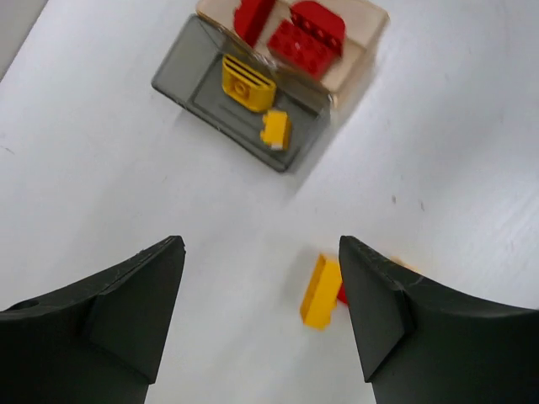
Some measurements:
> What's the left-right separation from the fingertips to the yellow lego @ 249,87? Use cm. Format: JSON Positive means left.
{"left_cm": 1.6}
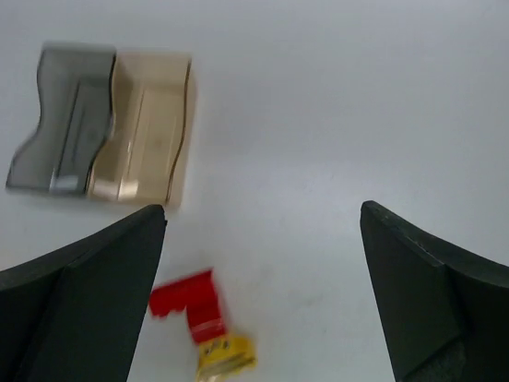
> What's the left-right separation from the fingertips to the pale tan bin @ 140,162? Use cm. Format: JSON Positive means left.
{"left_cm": 15.0}
